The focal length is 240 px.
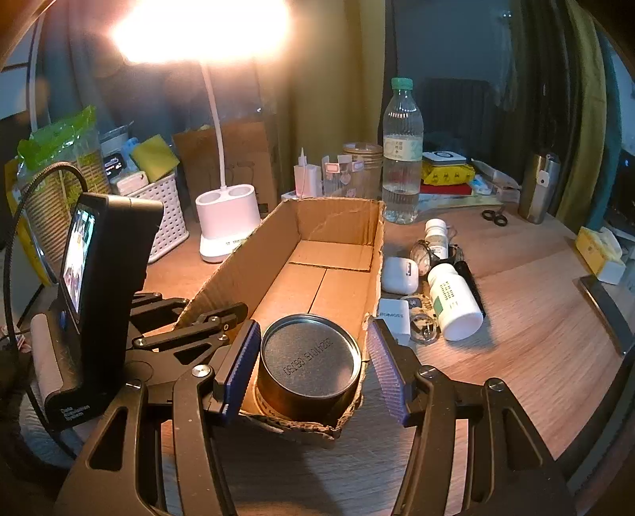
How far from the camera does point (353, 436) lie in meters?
0.140

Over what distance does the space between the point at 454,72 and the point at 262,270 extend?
756mm

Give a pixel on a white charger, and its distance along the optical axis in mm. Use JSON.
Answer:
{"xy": [392, 317], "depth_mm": 206}

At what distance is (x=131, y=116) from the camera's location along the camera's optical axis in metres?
0.341

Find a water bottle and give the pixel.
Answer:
(401, 158)

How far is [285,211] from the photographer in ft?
1.004

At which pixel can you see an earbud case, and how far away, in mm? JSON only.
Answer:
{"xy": [399, 273], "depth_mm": 254}

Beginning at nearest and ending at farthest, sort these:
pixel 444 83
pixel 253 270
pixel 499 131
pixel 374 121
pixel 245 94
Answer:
pixel 253 270
pixel 245 94
pixel 374 121
pixel 444 83
pixel 499 131

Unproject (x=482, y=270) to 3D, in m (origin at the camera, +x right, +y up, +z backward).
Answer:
(0.229, -0.014, -0.275)

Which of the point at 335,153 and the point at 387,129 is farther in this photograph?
the point at 335,153

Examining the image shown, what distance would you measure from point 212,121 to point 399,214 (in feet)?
1.259

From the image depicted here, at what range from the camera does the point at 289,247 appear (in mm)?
319

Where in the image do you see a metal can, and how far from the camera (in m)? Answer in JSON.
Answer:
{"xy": [310, 357], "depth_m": 0.119}

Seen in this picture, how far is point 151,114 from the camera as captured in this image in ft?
1.156

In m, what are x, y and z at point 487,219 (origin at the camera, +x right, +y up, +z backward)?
(0.334, 0.078, -0.381)

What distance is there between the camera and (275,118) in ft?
1.347

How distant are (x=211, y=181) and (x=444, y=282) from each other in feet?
1.237

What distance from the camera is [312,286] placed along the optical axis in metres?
0.271

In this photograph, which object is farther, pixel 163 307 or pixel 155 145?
pixel 155 145

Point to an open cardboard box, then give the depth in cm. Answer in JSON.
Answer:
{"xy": [254, 258], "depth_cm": 24.6}

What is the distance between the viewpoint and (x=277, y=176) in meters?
0.424

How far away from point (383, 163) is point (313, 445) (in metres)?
0.372

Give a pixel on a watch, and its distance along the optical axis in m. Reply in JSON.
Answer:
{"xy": [427, 249], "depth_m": 0.257}
